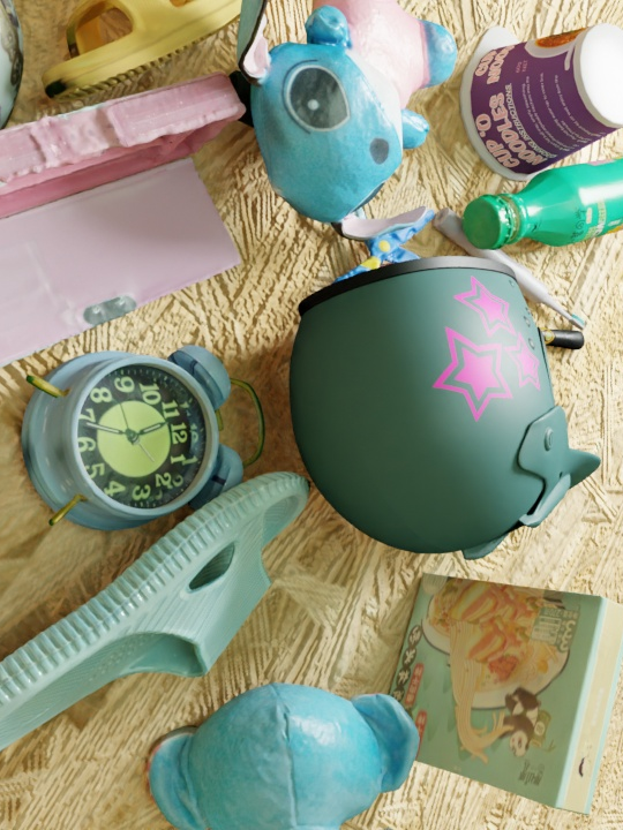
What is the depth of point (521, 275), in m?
0.92
